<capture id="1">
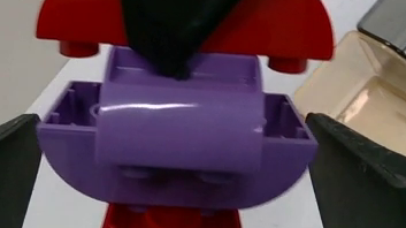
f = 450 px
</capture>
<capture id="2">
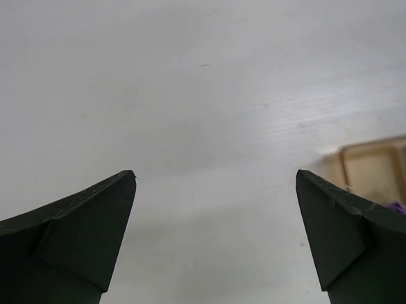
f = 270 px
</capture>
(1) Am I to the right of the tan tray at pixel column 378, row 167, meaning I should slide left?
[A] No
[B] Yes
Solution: [A] No
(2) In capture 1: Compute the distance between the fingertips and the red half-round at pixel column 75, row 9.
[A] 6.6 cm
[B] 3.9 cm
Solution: [A] 6.6 cm
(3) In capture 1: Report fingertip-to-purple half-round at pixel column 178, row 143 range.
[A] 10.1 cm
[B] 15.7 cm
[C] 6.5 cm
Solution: [C] 6.5 cm
